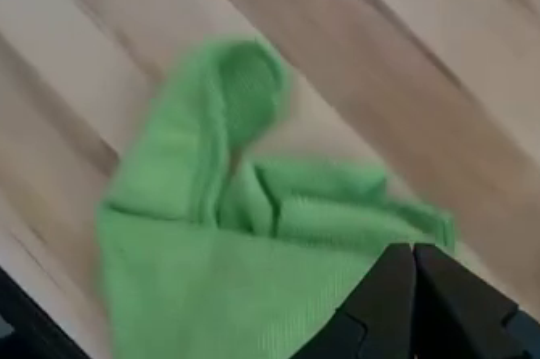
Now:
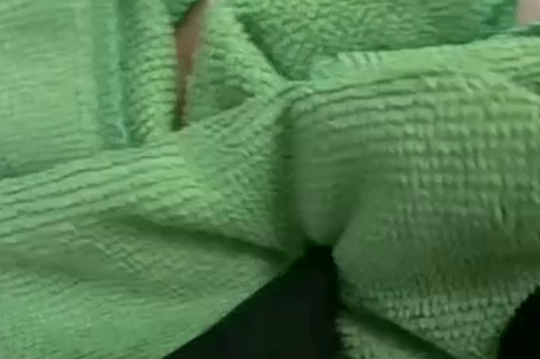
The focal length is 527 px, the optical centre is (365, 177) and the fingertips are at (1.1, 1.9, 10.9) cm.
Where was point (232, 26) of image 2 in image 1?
[253, 174]
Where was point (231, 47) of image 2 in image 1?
[253, 180]
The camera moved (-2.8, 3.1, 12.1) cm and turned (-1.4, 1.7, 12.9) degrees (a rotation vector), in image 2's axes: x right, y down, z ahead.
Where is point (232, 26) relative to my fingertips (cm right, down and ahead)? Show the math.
Same point in image 1: (253, 174)
Lens distortion: small
Corrected for the turn = (253, 174) rotated by (1.4, -1.7, -12.9) degrees = (237, 188)
Parallax in y = 188 − 26 = 162 px
Pixels from centre = 188 − 177 = 11 px
Depth = (focal length × move down − pixels from centre × move ahead) / parallax = (527 × 3.1 − 11 × 12.1) / 162 = (1633.7 − 133.1) / 162 = 1500.6 / 162 = 9.3 cm
Right of the camera = (x − centre x) × depth / focal length = (232 − 365) × 9.3 / 527 = -2.3 cm
Down from the camera = (y − centre y) × depth / focal length = (26 − 177) × 9.3 / 527 = -2.7 cm
Offset = (right, down, depth) − fingertips = (-2.3, -2.7, 9.3) − (1.1, 1.9, 10.9) = (-3.4, -4.6, -1.6) cm
Would the fingertips close on that exact spot? no
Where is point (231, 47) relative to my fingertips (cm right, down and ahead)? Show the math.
Same point in image 1: (253, 180)
Lens distortion: small
Corrected for the turn = (253, 180) rotated by (1.4, -1.7, -12.9) degrees = (239, 194)
Parallax in y = 194 − 47 = 147 px
Pixels from centre = 194 − 177 = 17 px
Depth = (focal length × move down − pixels from centre × move ahead) / parallax = (527 × 3.1 − 17 × 12.1) / 147 = (1633.7 − 205.7) / 147 = 1428 / 147 = 9.7 cm
Right of the camera = (x − centre x) × depth / focal length = (231 − 365) × 9.7 / 527 = -2.5 cm
Down from the camera = (y − centre y) × depth / focal length = (47 − 177) × 9.7 / 527 = -2.4 cm
Offset = (right, down, depth) − fingertips = (-2.5, -2.4, 9.7) − (1.1, 1.9, 10.9) = (-3.6, -4.3, -1.2) cm
Would the fingertips close on that exact spot? no
